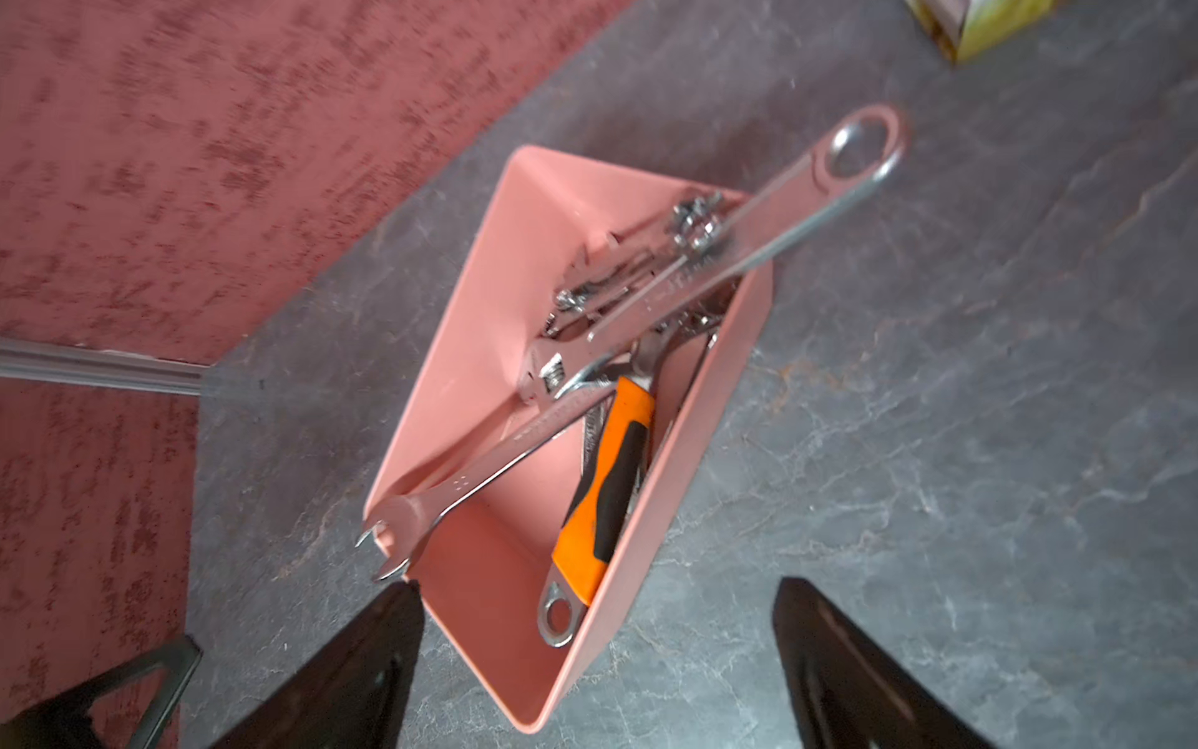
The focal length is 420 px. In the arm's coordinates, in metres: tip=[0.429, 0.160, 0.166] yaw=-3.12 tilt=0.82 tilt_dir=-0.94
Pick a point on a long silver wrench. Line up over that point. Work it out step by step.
Long silver wrench: pixel (746, 259)
Spot straight below the gripper: (748, 518)
Gap right in the image: about 0.023 m
Gap up in the image: about 0.102 m
Image right, in the arm's axes = (cos(yaw), sin(yaw)) = (cos(-3.12), sin(-3.12)) = (-1.000, -0.022)
Image up, in the arm's axes = (-sin(yaw), cos(yaw)) = (0.022, -1.000)
Move = gap right * image right + gap up * image up = 0.023 * (-1.000, -0.022) + 0.102 * (0.022, -1.000) = (-0.021, -0.103) m
Goal = tip + move = (0.429, 0.160) + (-0.021, -0.103) = (0.408, 0.057) m
Length of the move = sqrt((-0.021)^2 + (-0.103)^2) = 0.105 m
Already lined up (within 0.02 m)? 0.105 >= 0.02, so no
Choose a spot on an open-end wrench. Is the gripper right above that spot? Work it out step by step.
Open-end wrench: pixel (493, 467)
Spot straight below the gripper: (748, 518)
Gap right in the image: about -0.124 m
Gap up in the image: about 0.024 m
Image right, in the arm's axes = (cos(yaw), sin(yaw)) = (cos(-3.12), sin(-3.12)) = (-1.000, -0.022)
Image up, in the arm's axes = (-sin(yaw), cos(yaw)) = (0.022, -1.000)
Move = gap right * image right + gap up * image up = -0.124 * (-1.000, -0.022) + 0.024 * (0.022, -1.000) = (0.125, -0.021) m
Goal = tip + move = (0.429, 0.160) + (0.125, -0.021) = (0.554, 0.139) m
Length of the move = sqrt(0.125^2 + (-0.021)^2) = 0.127 m
Lined up (within 0.02 m)? 0.127 >= 0.02, so no
